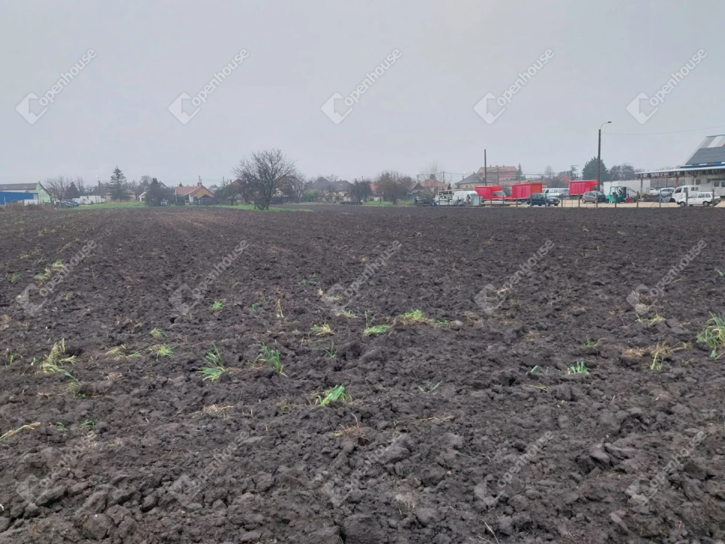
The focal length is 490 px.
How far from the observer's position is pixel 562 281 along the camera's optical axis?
913 cm

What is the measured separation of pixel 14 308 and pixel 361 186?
237 feet

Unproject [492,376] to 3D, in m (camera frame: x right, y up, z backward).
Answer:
(1.29, -1.03, -4.80)

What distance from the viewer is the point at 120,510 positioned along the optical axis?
2929 mm

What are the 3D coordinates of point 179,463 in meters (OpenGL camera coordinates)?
(-1.30, -1.36, -3.44)

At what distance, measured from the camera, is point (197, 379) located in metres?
4.97

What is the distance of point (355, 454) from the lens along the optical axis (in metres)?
3.52

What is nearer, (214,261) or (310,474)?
(310,474)

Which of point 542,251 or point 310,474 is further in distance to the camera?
point 542,251

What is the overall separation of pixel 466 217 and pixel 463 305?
80.3 ft

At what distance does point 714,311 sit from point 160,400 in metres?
7.06

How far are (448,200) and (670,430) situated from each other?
192ft

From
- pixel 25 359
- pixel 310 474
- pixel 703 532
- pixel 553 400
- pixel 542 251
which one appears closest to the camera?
pixel 703 532

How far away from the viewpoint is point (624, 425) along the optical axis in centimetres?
381

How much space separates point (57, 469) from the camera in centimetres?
337

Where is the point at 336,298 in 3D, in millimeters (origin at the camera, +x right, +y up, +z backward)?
(-452, -461, -8456)

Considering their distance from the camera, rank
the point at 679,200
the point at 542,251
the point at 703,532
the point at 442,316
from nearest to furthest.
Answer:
the point at 703,532 < the point at 442,316 < the point at 542,251 < the point at 679,200

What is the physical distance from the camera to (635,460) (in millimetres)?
3277

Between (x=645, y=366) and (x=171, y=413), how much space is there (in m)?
4.60

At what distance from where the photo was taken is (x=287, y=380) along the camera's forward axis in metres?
4.89

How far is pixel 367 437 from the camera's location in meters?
3.74

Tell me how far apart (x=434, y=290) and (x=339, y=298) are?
1.76 m

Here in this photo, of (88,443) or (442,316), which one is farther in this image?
(442,316)
